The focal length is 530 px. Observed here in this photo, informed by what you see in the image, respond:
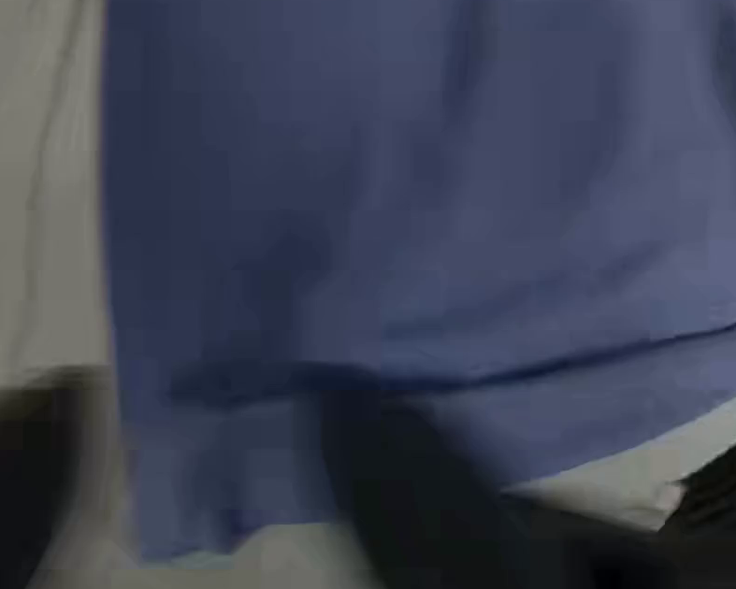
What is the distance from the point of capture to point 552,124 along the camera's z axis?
0.243 m

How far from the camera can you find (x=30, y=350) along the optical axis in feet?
0.501

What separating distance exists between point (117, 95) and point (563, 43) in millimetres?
223

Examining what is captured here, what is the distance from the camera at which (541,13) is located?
24.8cm

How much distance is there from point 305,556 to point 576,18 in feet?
0.954

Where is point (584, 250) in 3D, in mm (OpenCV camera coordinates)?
(104, -16, 247)

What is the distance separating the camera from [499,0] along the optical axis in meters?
0.237

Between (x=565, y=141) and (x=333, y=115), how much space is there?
0.399 feet

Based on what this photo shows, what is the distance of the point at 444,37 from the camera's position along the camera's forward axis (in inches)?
8.62

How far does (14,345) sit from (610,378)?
10.49 inches

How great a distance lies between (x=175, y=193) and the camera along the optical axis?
172 millimetres

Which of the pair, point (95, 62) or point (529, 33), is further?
point (529, 33)

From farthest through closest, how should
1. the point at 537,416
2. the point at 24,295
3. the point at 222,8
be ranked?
the point at 537,416 > the point at 222,8 > the point at 24,295

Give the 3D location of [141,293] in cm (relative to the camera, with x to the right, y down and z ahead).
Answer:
(-7.5, 0.2, 16.8)

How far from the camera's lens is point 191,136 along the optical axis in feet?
0.567

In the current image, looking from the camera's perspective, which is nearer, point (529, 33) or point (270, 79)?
point (270, 79)

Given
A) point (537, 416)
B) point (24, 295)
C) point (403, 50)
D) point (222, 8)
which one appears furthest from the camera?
point (537, 416)

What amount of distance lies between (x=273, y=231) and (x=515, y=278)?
0.107 meters

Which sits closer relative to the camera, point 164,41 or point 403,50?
point 164,41

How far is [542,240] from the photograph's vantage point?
234 millimetres

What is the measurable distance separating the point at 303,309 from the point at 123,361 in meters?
0.065

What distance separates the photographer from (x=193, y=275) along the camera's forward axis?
0.175 metres

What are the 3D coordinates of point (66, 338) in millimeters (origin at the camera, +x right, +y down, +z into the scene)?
(-97, 19, 158)
